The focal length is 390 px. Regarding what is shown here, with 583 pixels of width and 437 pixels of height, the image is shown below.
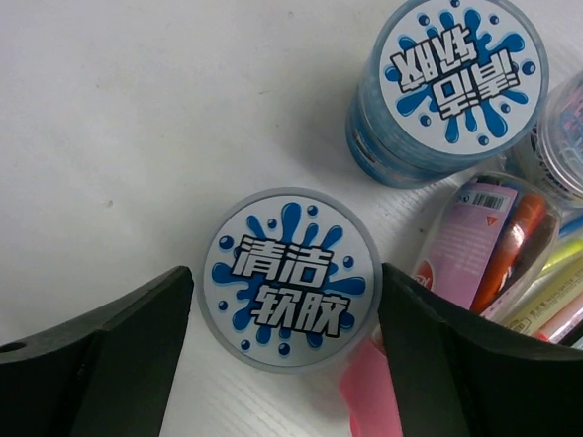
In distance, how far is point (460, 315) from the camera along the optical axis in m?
0.091

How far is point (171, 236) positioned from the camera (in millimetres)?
200

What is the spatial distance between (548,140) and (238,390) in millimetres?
183

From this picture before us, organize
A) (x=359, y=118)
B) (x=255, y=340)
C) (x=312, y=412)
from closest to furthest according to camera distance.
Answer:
(x=255, y=340) → (x=359, y=118) → (x=312, y=412)

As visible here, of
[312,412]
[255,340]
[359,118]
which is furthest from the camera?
[312,412]

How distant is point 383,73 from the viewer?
13.5 centimetres

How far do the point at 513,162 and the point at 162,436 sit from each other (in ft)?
0.721

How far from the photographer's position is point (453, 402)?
0.075 meters

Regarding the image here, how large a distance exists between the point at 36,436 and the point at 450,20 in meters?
0.161

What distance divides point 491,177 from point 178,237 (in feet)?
0.492

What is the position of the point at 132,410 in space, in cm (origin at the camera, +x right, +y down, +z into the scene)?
(-3.9, 4.8, 9.6)

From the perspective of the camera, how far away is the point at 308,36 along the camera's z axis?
206mm

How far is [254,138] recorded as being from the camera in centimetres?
20.3

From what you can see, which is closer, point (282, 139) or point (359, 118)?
point (359, 118)

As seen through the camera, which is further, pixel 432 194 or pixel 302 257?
pixel 432 194

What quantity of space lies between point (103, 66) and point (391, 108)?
15.8cm

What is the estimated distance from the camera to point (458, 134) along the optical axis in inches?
5.26

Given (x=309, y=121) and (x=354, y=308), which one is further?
(x=309, y=121)

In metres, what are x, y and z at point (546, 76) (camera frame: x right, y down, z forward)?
(0.089, -0.050, 0.135)

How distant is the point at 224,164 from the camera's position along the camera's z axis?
0.664 feet

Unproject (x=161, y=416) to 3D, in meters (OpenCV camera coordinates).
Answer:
(-0.039, 0.060, 0.116)

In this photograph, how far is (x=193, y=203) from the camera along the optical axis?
0.661ft

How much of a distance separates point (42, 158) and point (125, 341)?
6.13 inches
